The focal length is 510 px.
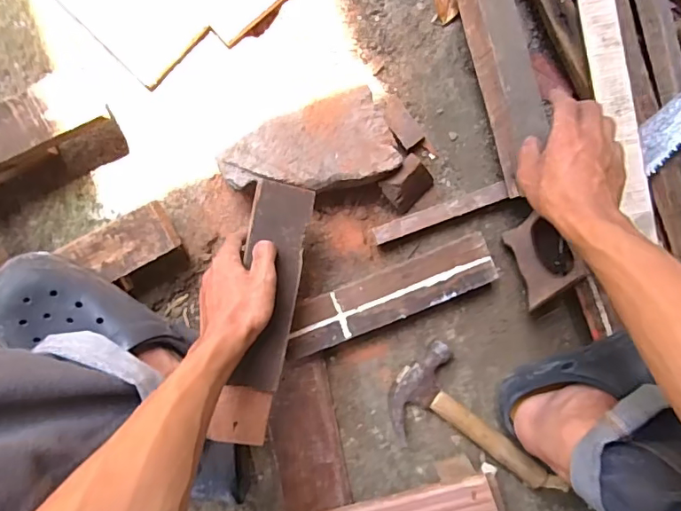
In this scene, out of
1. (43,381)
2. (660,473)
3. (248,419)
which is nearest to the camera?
(43,381)

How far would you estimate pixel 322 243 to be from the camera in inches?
25.53

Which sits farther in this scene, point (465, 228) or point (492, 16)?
point (465, 228)

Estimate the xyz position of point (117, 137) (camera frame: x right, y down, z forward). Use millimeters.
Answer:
(-288, -153, 641)

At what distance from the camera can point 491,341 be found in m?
0.669

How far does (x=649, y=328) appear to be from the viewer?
34.6 cm

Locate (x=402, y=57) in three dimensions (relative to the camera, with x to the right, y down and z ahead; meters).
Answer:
(0.080, -0.257, 0.649)

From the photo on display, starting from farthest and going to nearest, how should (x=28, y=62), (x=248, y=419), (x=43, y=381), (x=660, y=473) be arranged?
(x=28, y=62)
(x=248, y=419)
(x=660, y=473)
(x=43, y=381)

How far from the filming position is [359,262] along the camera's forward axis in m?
0.651

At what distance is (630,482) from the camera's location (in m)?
0.449

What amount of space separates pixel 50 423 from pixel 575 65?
0.634 meters

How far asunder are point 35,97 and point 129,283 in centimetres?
23.5

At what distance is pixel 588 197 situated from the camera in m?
0.445

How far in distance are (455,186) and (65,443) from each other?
0.501 metres

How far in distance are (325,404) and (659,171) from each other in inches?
18.68

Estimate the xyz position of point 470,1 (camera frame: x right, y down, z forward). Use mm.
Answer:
(151, -297, 583)

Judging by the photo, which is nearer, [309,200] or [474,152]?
[309,200]

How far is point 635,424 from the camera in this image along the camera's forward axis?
0.470m

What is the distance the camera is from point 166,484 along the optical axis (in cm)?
32.0

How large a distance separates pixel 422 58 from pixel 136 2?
371 mm

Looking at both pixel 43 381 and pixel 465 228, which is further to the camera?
pixel 465 228

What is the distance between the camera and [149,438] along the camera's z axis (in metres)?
0.334

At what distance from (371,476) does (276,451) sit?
126mm
